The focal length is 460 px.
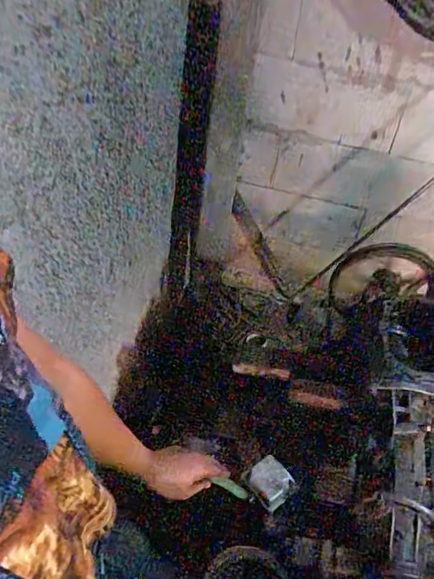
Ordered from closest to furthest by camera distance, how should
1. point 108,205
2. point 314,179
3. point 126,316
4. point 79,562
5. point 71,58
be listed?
point 79,562, point 71,58, point 108,205, point 126,316, point 314,179

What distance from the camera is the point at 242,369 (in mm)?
1013

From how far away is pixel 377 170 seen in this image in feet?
5.02

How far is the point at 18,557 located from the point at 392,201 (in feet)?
5.06

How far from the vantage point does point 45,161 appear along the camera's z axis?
89.0 cm

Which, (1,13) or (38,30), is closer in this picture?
(1,13)

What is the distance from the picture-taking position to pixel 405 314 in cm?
87.1

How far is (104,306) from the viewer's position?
48.51 inches

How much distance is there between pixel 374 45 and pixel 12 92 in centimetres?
90.1

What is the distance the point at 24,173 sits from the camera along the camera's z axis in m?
0.84

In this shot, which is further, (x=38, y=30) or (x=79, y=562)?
(x=38, y=30)

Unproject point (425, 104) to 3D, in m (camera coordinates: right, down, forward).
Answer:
(0.574, -0.484, 1.351)

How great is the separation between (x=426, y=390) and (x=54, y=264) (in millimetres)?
747

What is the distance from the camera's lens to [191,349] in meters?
1.35

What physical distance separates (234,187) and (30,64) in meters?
0.90

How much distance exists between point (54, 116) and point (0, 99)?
13.4 centimetres

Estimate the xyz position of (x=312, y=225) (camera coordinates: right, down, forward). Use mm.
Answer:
(350, -212, 1736)

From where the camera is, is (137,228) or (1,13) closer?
(1,13)

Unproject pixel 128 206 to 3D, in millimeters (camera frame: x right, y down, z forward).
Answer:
(-225, -194, 1288)

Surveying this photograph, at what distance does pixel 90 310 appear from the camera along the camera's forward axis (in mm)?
1146

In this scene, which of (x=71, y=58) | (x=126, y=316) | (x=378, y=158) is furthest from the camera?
(x=378, y=158)

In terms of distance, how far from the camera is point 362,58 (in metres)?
1.32

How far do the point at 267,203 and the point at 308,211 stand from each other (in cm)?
15.3
